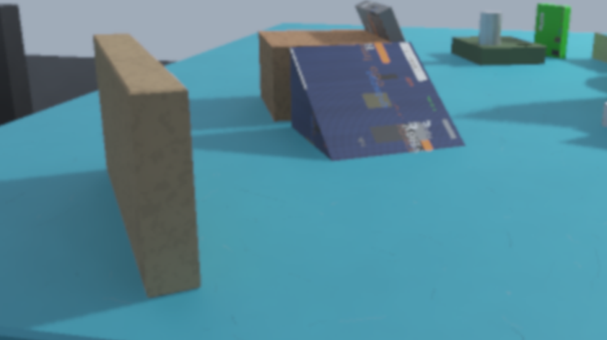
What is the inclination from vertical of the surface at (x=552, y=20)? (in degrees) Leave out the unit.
0
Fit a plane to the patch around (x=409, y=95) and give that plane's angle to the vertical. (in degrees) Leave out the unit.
56
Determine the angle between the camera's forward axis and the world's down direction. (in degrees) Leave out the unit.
71
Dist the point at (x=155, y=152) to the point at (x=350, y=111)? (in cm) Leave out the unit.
19.9
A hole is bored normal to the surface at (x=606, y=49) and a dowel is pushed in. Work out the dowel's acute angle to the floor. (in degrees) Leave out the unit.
0
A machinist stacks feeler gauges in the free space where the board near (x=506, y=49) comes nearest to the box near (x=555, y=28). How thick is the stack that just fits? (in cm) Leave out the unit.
2.2
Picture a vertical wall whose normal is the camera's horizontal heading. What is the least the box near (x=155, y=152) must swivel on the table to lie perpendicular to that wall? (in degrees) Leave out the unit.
20
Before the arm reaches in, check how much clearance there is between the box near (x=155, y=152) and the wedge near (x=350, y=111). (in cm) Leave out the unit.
9.8
